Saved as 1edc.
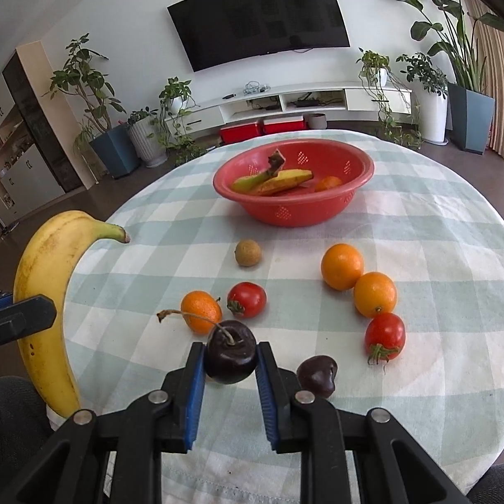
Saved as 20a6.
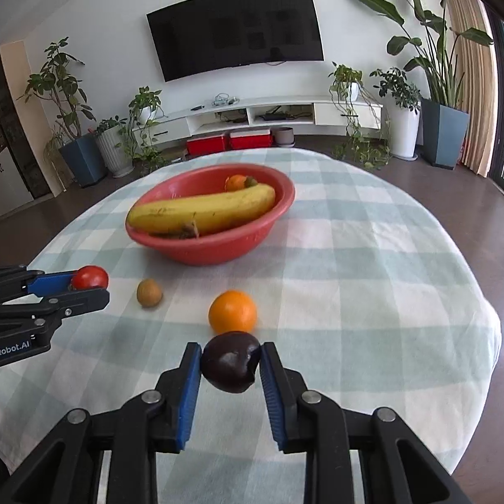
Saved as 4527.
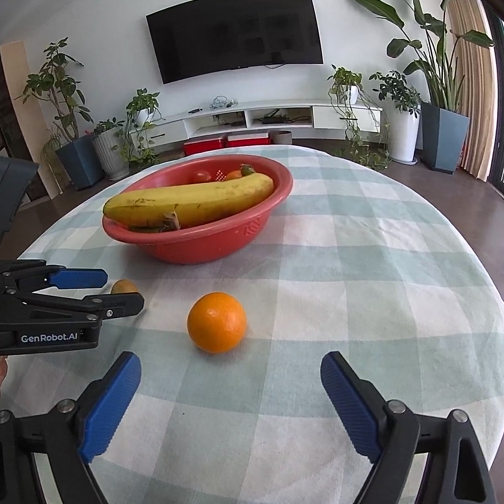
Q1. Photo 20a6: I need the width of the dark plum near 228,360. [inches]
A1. About 1.0 inches, judging by the image.

